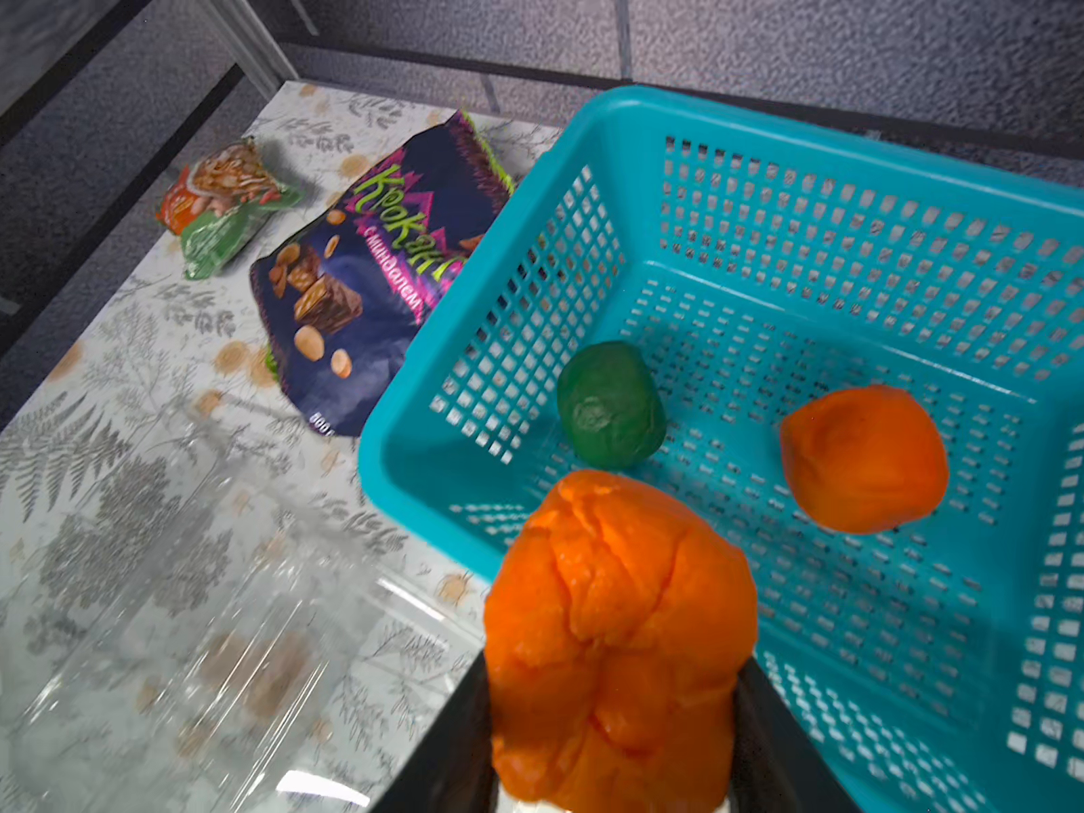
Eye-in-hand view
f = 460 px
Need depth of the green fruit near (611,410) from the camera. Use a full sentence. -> From where the picture was taken, the green fruit near (611,410) is about 24.1 centimeters away.
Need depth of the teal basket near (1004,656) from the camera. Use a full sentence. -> From where the picture was taken, the teal basket near (1004,656) is about 23.0 centimeters away.
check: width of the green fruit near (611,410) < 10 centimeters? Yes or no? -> Yes
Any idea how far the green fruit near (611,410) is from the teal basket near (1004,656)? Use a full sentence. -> The direct distance between the green fruit near (611,410) and the teal basket near (1004,656) works out to 23.0 centimeters.
